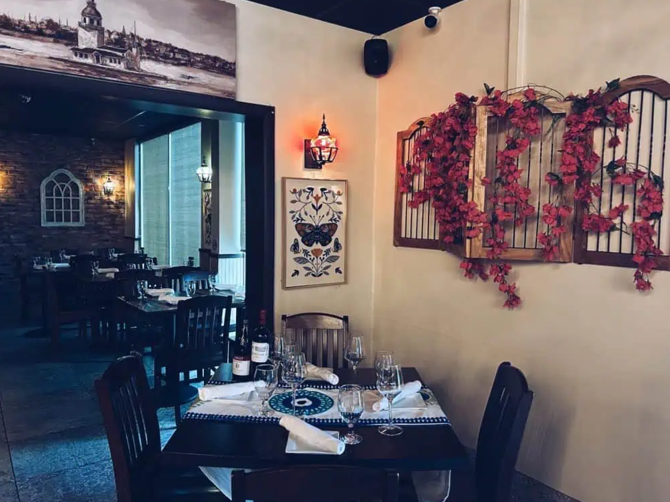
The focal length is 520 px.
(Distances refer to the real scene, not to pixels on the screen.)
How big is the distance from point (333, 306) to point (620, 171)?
201 centimetres

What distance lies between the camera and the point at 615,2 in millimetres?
2314

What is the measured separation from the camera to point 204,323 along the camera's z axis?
11.5ft

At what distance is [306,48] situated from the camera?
11.1 ft

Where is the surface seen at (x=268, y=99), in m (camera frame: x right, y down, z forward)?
(-0.42, -0.96, 3.26)

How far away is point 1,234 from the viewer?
8.39 meters

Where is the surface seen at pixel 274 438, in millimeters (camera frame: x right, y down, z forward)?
(-204, 635, 1744)

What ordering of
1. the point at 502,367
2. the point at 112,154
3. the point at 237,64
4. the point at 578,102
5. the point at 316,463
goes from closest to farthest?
the point at 316,463 → the point at 502,367 → the point at 578,102 → the point at 237,64 → the point at 112,154

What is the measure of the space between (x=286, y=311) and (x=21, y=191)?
718 cm

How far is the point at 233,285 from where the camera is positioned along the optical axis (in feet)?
16.4

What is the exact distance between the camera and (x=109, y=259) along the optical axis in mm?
7397

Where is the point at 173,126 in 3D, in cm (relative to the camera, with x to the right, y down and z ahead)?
(-242, -187, 773)

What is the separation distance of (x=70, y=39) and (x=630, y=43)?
8.61ft

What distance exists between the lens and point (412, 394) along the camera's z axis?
7.07 ft

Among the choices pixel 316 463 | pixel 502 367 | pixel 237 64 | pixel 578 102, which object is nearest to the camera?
pixel 316 463

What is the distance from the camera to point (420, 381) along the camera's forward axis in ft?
7.68

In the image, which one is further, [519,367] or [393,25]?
[393,25]

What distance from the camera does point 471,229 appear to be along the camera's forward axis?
8.94 feet

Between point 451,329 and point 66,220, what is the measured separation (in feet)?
26.1

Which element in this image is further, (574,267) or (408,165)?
(408,165)

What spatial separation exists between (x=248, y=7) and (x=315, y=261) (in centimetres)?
164

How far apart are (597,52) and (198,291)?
3.46 m
